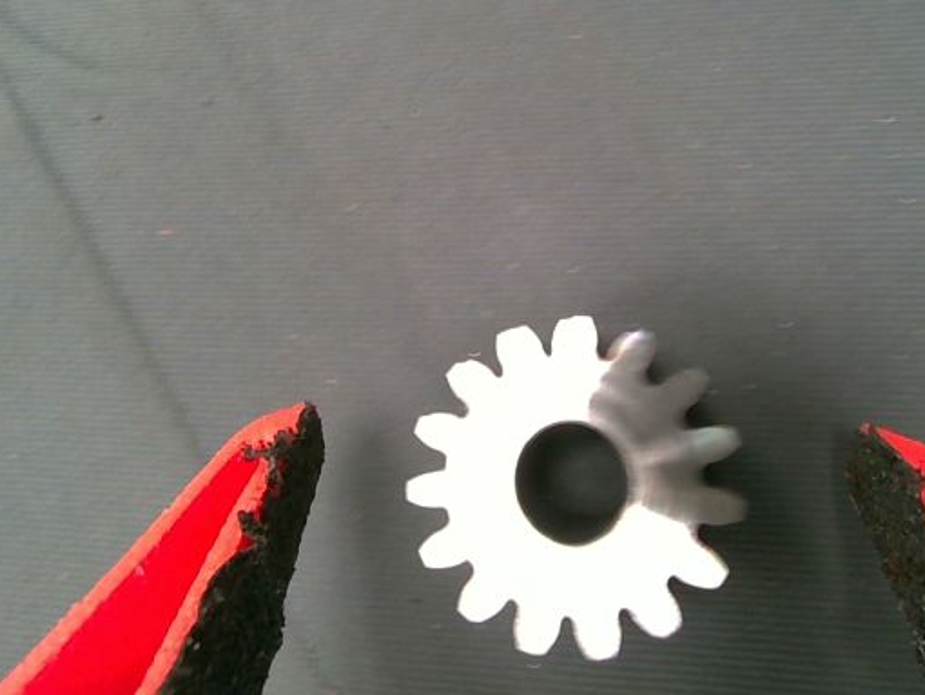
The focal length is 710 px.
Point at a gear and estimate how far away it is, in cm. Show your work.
Location: (604, 576)
Edges: (551, 347), (607, 658)
Size in the image = √((607 - 551)² + (658 - 347)²) = 316 px
Real size ≈ 3.7 cm
Distance = focal length × real size / size in the image = 710 × 3.7 / 316 = 8.3 cm
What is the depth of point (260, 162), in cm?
12.8
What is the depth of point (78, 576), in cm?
11.9
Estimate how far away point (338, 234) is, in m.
0.12
